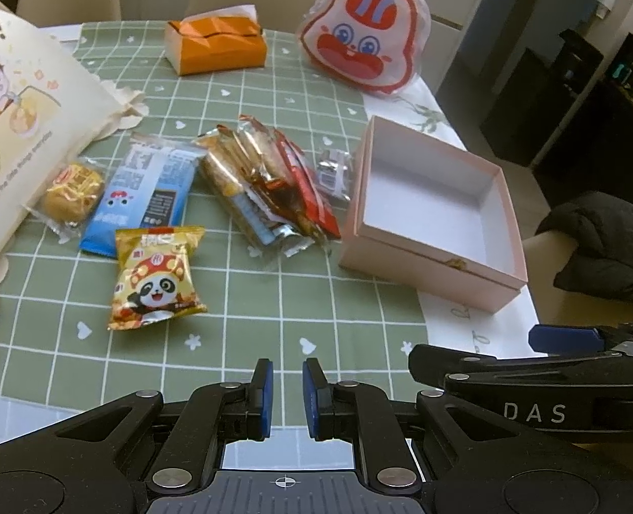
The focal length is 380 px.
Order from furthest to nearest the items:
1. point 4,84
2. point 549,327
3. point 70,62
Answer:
point 70,62
point 4,84
point 549,327

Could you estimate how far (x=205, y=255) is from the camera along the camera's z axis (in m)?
0.356

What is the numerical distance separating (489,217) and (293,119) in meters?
0.305

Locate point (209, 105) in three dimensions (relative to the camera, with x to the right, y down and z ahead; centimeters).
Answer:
(-14.8, -21.7, 49.8)

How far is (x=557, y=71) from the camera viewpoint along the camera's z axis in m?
1.743

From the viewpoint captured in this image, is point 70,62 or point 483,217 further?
point 483,217

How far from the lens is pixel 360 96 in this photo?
1.993ft

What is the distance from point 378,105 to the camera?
60.5 centimetres

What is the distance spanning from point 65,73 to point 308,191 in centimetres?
32.5

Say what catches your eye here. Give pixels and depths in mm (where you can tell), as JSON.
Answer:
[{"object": "empty pink box", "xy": [431, 265], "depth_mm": 369}, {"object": "blue packet", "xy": [143, 199], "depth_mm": 346}, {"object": "orange tissue box", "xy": [214, 44], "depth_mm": 509}, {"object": "wrapped pastry", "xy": [72, 194], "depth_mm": 317}, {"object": "dark jacket", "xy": [614, 250]}, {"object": "yellow panda packet", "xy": [156, 278], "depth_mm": 294}]

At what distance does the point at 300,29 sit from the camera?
0.594m

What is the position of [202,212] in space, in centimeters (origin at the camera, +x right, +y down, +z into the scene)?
(-11.8, -4.7, 38.6)

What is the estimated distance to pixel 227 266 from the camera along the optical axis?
1.166ft

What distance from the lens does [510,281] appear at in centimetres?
36.5

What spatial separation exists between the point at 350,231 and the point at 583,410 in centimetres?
29.9

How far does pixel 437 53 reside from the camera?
134.0cm

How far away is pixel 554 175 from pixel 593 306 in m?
1.922

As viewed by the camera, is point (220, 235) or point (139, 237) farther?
point (220, 235)
